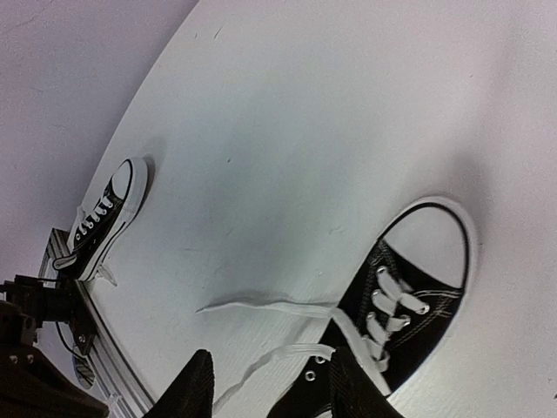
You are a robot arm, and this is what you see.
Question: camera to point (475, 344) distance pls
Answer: around 18.1 cm

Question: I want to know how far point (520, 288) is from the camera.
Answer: around 17.2 cm

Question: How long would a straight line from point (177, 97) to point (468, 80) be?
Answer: around 41.2 cm

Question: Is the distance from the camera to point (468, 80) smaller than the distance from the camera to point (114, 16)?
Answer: yes

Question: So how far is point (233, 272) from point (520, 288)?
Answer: around 27.3 cm

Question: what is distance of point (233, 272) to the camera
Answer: around 31.2 cm

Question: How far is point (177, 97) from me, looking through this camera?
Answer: around 44.8 cm

